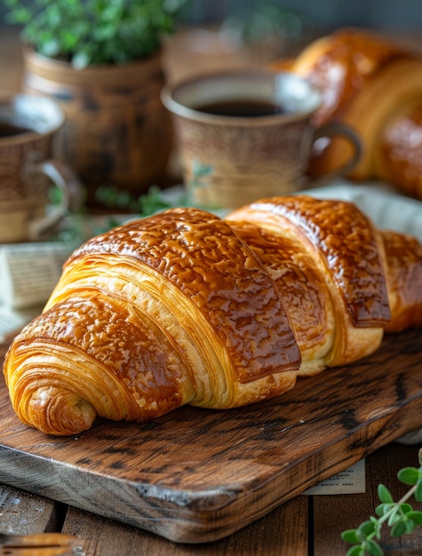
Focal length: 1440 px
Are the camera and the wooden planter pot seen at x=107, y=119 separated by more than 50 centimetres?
yep
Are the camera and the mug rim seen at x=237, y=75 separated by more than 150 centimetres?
nope
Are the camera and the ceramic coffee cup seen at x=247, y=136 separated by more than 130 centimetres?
nope
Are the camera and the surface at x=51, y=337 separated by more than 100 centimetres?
nope
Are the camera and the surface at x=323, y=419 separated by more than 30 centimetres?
yep
